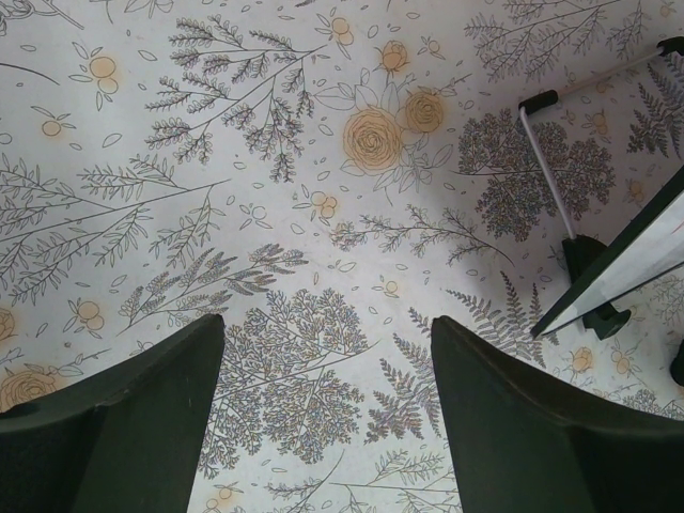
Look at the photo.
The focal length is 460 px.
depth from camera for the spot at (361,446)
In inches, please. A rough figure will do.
11 inches

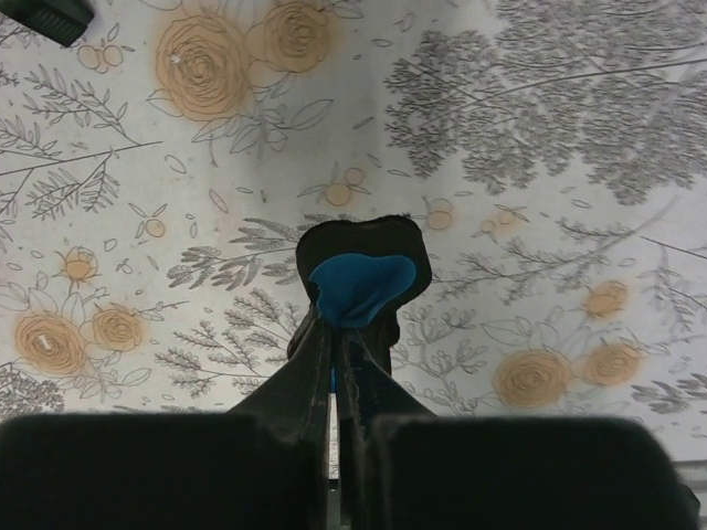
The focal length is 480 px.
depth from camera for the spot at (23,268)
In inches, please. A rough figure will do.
9 inches

